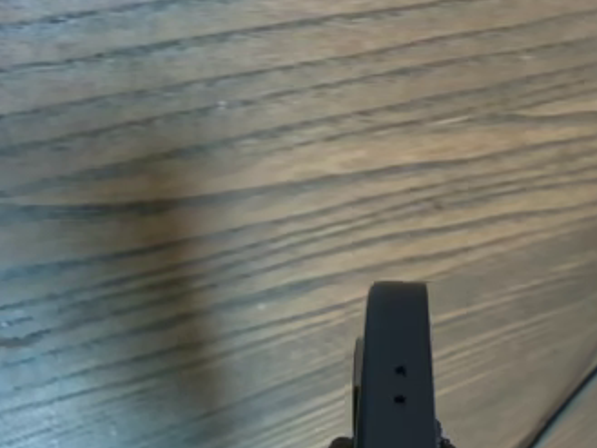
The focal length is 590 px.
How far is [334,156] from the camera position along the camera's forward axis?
155mm

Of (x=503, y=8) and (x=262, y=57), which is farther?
(x=503, y=8)

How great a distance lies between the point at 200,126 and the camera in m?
0.14

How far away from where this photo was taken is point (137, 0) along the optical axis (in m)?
0.12

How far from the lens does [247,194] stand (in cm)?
14.9

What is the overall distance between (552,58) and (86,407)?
16.3cm

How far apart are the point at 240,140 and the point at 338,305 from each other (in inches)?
2.41

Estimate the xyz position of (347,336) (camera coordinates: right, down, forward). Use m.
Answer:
(0.016, 0.035, 0.184)

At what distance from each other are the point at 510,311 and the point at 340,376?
0.08 m

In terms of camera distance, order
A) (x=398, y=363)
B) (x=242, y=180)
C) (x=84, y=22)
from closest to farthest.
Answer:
1. (x=398, y=363)
2. (x=84, y=22)
3. (x=242, y=180)

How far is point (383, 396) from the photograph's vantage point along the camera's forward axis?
86mm

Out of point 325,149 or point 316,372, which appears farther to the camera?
point 316,372

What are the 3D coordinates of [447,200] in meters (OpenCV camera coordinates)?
(0.046, -0.007, 0.179)

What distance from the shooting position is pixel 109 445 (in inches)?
6.33

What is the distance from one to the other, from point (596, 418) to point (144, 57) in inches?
11.81

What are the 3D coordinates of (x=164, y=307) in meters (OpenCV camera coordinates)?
(-0.032, 0.021, 0.151)

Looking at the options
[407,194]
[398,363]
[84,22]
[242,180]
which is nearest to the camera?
[398,363]

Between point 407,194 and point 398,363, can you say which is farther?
point 407,194

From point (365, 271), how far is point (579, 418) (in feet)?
0.65

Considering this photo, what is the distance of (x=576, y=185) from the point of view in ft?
0.68

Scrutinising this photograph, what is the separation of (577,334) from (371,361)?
20.1 centimetres

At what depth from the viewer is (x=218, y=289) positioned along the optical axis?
0.16 metres

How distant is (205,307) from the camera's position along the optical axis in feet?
0.51
